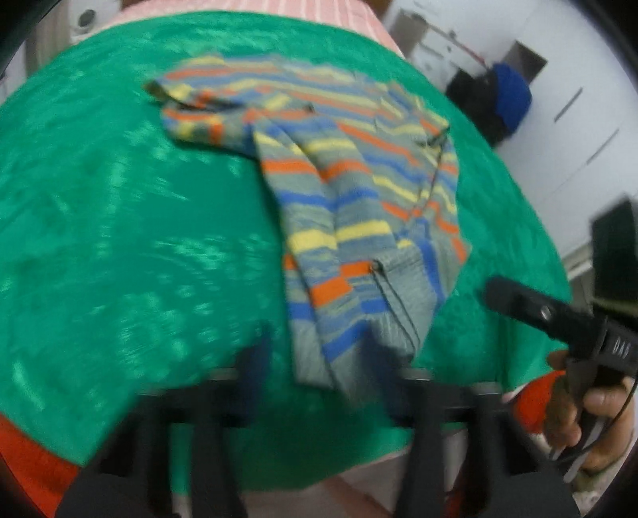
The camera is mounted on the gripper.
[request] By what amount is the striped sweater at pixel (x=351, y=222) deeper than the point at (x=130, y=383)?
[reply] 63 mm
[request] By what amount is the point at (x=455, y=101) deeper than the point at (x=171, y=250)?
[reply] 1240 mm
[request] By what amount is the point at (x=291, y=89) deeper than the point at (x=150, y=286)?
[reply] 138 mm
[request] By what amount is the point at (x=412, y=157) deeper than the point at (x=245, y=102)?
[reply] 54 mm
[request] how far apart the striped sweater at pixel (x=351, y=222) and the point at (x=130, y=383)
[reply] 167 mm
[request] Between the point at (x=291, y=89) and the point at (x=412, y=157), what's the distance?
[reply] 176 mm
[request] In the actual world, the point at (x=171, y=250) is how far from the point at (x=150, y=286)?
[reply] 26 mm
